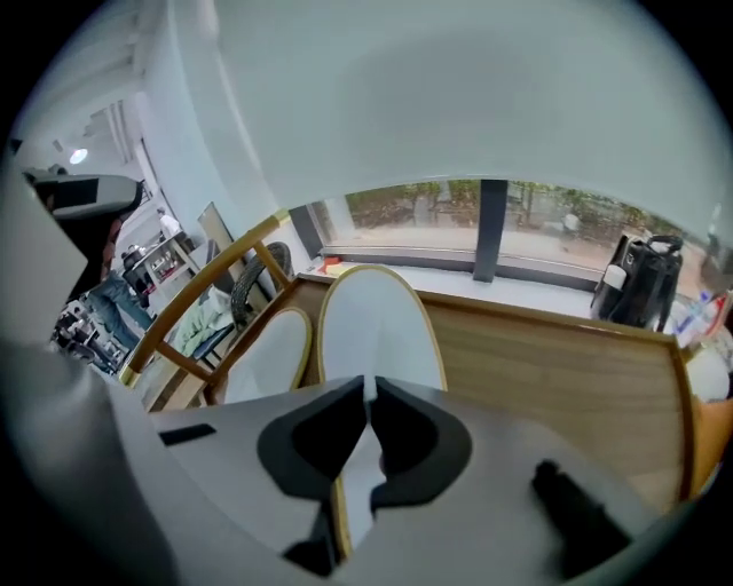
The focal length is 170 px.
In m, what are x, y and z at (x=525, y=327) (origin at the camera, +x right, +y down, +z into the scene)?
(0.168, 0.038, 0.149)

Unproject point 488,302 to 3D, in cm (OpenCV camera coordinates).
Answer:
(13.7, 1.1, 17.7)

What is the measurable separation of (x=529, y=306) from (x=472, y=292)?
0.203 meters

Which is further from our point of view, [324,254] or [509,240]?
[324,254]

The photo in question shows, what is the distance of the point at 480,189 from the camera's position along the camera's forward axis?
385 millimetres

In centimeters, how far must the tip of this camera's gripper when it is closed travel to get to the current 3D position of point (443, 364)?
9.8

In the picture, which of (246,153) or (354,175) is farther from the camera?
(246,153)

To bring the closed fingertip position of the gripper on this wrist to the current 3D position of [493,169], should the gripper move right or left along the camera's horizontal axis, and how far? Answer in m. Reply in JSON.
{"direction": "right", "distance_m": 0.301}

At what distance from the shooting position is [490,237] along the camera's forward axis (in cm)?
45.6

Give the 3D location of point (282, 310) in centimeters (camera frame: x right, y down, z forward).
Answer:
(-15.1, 3.0, 27.7)

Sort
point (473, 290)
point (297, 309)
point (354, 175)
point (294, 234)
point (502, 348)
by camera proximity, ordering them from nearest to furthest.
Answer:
point (502, 348), point (297, 309), point (354, 175), point (473, 290), point (294, 234)

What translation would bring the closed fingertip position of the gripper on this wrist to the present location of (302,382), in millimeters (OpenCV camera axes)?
(-75, 57, 83)

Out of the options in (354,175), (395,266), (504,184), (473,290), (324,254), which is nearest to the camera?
(504,184)

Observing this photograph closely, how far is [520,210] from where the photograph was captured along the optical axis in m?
0.489

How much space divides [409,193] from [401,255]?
286mm

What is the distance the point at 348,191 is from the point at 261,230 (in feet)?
1.274

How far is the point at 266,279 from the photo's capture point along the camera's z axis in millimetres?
1005

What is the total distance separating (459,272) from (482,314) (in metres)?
0.530

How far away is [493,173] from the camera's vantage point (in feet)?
1.033

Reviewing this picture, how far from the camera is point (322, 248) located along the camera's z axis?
107.0 cm

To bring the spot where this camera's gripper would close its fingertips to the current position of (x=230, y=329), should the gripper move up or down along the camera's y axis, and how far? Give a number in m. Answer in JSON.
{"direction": "down", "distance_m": 0.136}

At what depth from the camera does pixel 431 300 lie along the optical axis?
0.695 ft

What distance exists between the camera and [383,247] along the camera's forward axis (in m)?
0.872

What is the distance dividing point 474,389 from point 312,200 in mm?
786

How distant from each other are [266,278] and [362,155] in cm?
89.9

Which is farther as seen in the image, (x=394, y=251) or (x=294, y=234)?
(x=294, y=234)

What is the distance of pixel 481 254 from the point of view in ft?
1.672
